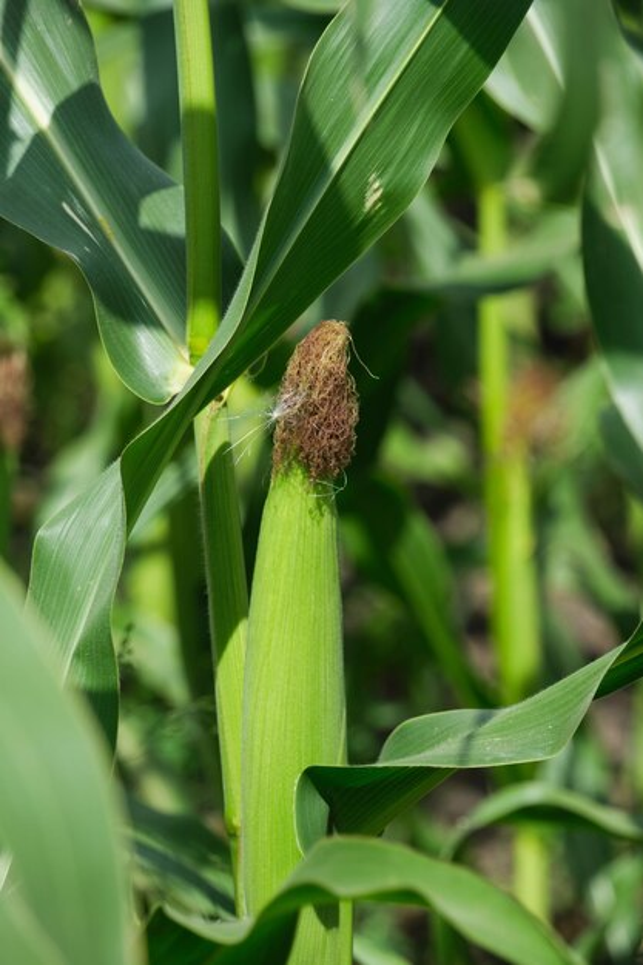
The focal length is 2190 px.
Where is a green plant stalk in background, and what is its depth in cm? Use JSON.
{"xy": [509, 532], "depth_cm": 165.7}
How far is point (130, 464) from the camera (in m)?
0.933
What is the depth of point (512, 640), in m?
1.632
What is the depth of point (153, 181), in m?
1.059
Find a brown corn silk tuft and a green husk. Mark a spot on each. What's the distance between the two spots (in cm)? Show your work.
Brown corn silk tuft: pixel (318, 406), depth ≈ 92.8 cm
Green husk: pixel (298, 632), depth ≈ 92.9 cm
Gap across the image ≈ 9.7 cm
Depth gap = 92.9 - 92.8 = 0.1 cm
Straight-line distance = √(gap across the image² + depth gap²) = √(9.7² + 0.1²) = 9.7 cm
